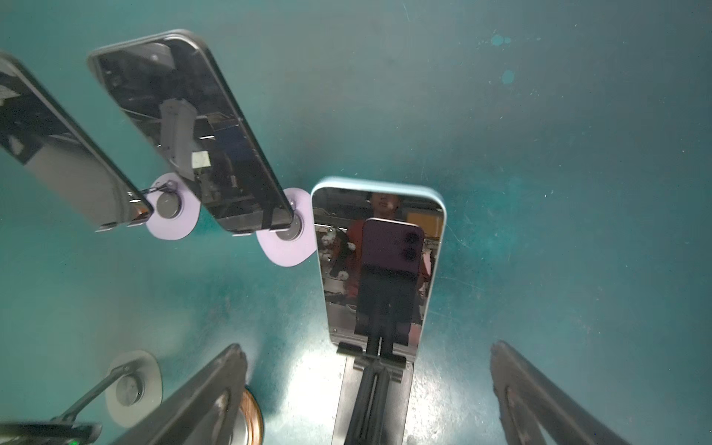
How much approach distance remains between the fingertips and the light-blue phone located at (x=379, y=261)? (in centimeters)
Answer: 6.5 centimeters.
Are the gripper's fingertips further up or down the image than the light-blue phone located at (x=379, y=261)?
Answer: Down.
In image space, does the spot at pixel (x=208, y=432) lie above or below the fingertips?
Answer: Below.
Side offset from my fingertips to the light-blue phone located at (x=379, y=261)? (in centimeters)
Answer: 1.3 centimeters to the right.
